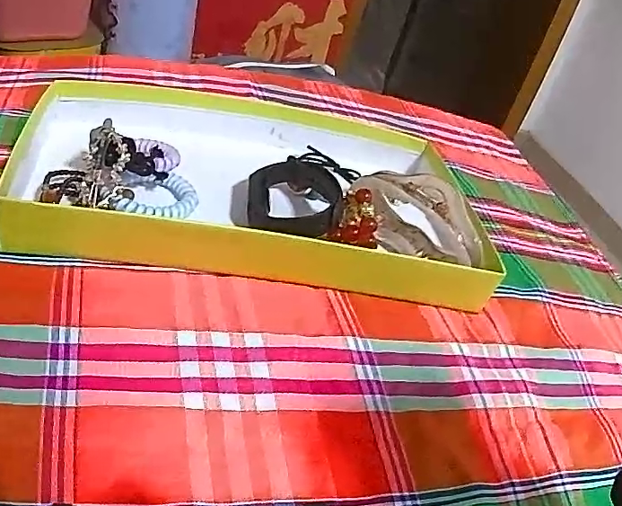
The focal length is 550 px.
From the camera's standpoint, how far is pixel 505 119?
1.33 metres

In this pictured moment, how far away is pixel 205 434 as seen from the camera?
0.21m

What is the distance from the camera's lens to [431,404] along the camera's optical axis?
0.26 metres

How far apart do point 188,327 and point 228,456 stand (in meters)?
0.07

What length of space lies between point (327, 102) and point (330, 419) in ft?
1.13

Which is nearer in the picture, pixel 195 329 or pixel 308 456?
pixel 308 456

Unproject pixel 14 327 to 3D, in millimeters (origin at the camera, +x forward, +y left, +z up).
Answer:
(214, 128, -29)

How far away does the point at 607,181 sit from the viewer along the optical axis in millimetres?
1831

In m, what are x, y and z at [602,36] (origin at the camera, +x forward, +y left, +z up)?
(1.743, -1.111, 0.846)

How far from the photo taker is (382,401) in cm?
25.1

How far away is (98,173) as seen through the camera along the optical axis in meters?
0.28

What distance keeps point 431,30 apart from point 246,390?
2016 mm

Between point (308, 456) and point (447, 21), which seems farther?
point (447, 21)

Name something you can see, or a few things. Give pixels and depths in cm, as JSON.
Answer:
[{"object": "shallow rectangular yellow tray", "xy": [200, 235], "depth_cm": 26.1}]

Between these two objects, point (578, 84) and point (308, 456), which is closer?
point (308, 456)

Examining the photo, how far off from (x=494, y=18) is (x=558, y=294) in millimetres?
1998

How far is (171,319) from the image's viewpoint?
24.7cm

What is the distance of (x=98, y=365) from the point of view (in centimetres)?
21.5
